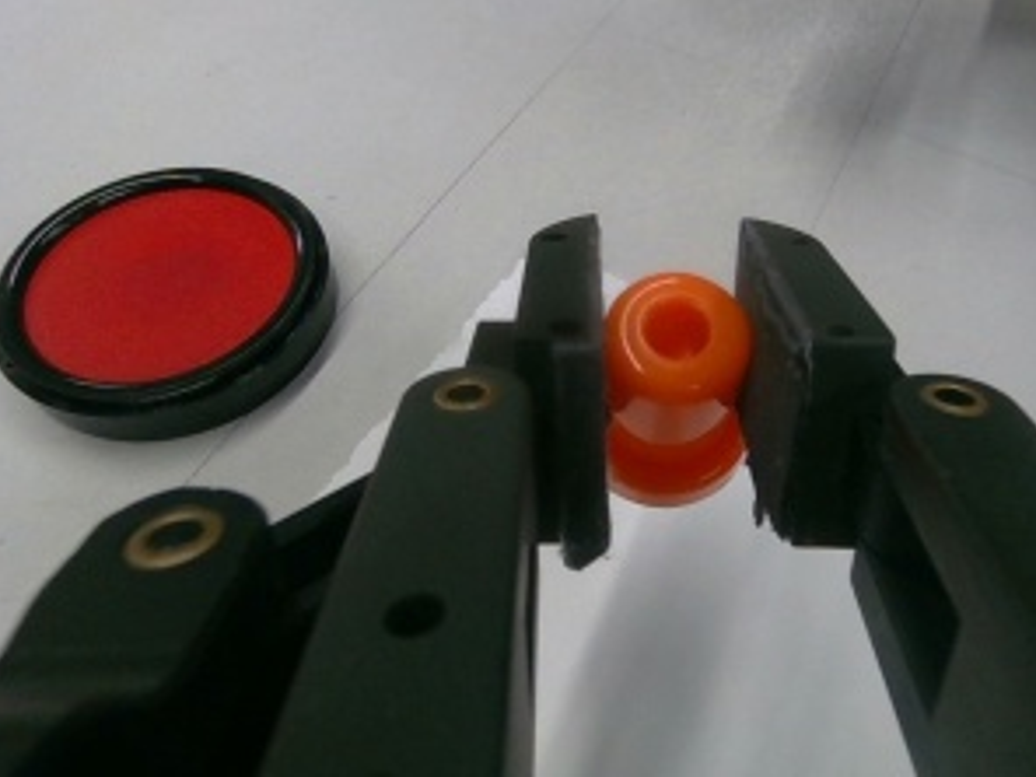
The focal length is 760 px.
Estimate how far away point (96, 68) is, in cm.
22.1
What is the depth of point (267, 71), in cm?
22.7
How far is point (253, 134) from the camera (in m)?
0.211
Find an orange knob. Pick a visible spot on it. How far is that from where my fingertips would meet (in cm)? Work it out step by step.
Where the fingertips would meet: at (649, 324), depth ≈ 10.8 cm
Orange knob: at (673, 320), depth ≈ 9.5 cm
Forward = object depth - fingertip depth = 9.5 - 10.8 = -1.3 cm
Right of the fingertips ≈ 0.2 cm
Down from the fingertips ≈ 0.0 cm
Distance = √(forward² + right² + down²) = √((-1.3)² + 0.2² + 0.0²) = 1.3 cm
